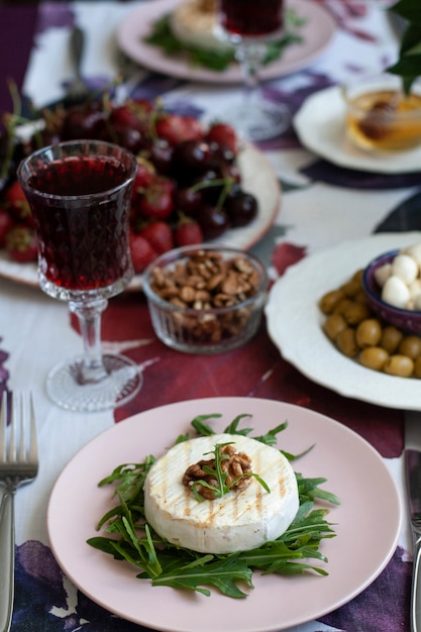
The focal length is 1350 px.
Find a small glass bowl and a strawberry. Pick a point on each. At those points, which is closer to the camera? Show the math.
Small glass bowl: pixel (192, 303), depth ≈ 96.4 cm
Strawberry: pixel (179, 128), depth ≈ 114.1 cm
Compare the depths: 96.4 < 114.1
Closer to the camera: small glass bowl
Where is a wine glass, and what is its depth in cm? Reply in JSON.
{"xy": [84, 259], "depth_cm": 87.8}
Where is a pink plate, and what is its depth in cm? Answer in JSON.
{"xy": [269, 591], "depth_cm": 74.0}
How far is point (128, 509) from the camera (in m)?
0.783
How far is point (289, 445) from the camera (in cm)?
83.9
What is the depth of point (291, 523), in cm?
77.1
